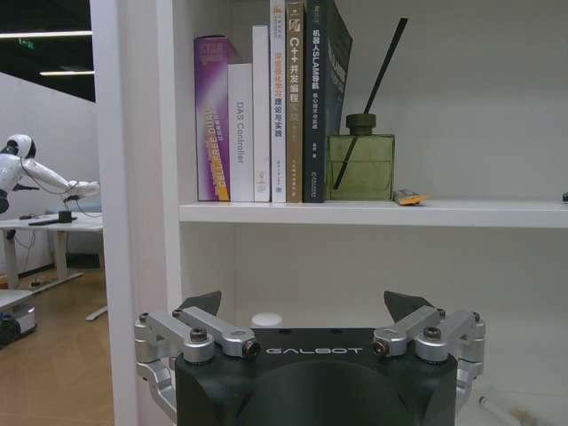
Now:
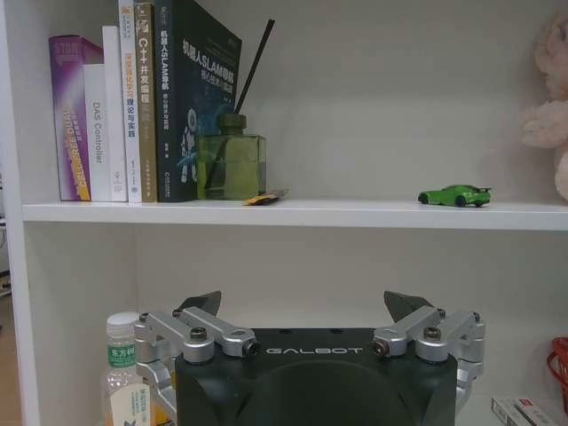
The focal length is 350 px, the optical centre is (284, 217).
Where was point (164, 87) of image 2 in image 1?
[314, 86]
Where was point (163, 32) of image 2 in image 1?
[316, 31]
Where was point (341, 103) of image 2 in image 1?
[451, 102]
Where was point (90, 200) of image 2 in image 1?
[229, 200]
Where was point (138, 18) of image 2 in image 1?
[289, 17]
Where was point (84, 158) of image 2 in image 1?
[225, 158]
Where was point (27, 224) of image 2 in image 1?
[182, 224]
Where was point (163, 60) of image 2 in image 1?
[314, 60]
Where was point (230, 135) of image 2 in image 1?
[359, 135]
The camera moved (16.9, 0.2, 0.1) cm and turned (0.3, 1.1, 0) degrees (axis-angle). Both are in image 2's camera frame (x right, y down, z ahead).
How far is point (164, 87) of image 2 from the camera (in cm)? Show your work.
In image 1: (314, 86)
Lens distortion: small
Without the rotation = (314, 86) rotated by (-0.3, -1.1, 0) degrees = (307, 88)
Parallax in x = 307 − 164 = 143 px
Pixels from centre = 307 − 284 = 23 px
Depth = (focal length × move right − pixels from centre × move ahead) ÷ parallax = (350 × 16.9 − 23 × 0.1) ÷ 143 = (5915 − 2.3) ÷ 143 = 5912.7 ÷ 143 = 41.3 cm
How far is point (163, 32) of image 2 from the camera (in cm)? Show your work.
In image 1: (316, 31)
Lens distortion: small
Without the rotation = (316, 31) rotated by (-0.3, -1.1, 0) degrees = (309, 34)
Parallax in x = 309 − 163 = 146 px
Pixels from centre = 309 − 284 = 25 px
Depth = (focal length × move right − pixels from centre × move ahead) ÷ parallax = (350 × 16.9 − 25 × 0.1) ÷ 146 = (5915 − 2.5) ÷ 146 = 5912.5 ÷ 146 = 40.5 cm
